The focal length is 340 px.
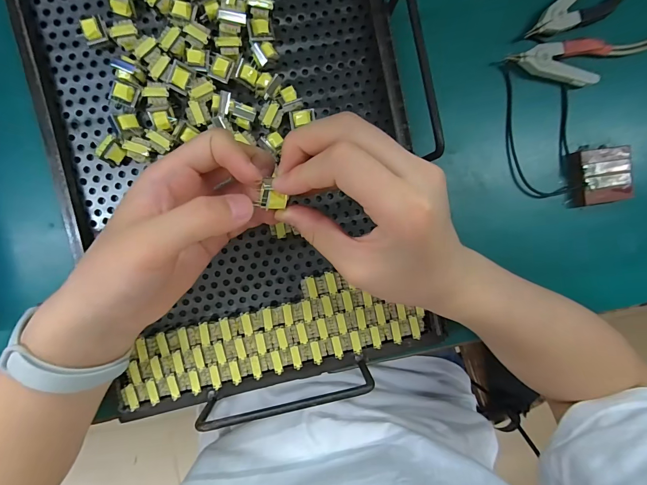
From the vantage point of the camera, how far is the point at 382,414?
0.384m

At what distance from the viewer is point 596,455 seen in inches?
9.11

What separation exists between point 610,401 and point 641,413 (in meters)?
0.017

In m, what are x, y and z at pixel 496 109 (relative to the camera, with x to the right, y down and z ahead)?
(0.153, -0.118, 0.297)

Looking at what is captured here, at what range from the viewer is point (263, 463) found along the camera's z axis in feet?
1.175

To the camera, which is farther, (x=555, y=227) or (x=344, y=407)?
(x=344, y=407)

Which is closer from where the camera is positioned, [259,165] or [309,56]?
[259,165]

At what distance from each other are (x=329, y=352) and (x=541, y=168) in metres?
0.249

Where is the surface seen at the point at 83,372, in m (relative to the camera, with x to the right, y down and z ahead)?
(-0.145, 0.079, 0.203)

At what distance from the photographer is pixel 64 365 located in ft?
0.643

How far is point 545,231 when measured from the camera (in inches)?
12.59

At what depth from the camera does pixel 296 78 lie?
276 millimetres

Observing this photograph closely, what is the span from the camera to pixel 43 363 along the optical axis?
0.622ft

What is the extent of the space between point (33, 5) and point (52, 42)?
28mm

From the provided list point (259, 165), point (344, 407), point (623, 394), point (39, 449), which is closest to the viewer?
point (259, 165)

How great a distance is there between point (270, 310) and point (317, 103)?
175 mm

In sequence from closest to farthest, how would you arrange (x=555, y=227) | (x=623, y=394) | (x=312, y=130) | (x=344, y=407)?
1. (x=312, y=130)
2. (x=623, y=394)
3. (x=555, y=227)
4. (x=344, y=407)

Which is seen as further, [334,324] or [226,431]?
[226,431]

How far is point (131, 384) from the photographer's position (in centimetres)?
26.2

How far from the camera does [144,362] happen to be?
0.263 meters

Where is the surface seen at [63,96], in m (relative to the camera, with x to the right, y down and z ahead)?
(-0.202, -0.114, 0.261)

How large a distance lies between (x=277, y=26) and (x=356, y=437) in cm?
40.2

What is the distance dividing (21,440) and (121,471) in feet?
3.834
